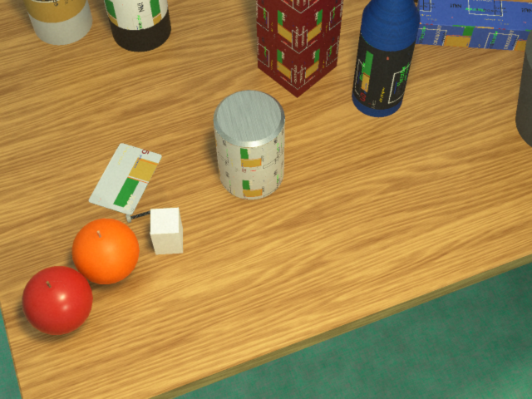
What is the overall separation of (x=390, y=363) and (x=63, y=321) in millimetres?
998

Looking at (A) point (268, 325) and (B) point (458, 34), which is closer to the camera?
(A) point (268, 325)

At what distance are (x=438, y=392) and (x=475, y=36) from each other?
0.856m

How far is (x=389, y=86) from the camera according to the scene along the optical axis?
900mm

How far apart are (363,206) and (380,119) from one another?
0.408ft

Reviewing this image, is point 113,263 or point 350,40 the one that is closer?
point 113,263

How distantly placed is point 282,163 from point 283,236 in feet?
0.262

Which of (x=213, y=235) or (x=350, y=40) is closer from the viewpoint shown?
(x=213, y=235)

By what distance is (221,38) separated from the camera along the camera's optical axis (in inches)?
40.05

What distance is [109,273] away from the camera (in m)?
0.797

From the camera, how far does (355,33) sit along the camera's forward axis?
1.020 metres

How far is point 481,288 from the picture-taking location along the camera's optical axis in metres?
1.716

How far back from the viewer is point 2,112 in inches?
37.73

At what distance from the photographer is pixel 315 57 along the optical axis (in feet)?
3.060

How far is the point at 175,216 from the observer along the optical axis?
82.7cm

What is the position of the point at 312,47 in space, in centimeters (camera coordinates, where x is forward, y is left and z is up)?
(91.1, -5.3, 17.4)

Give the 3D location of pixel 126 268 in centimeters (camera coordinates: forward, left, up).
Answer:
(80.7, 14.2, -7.1)
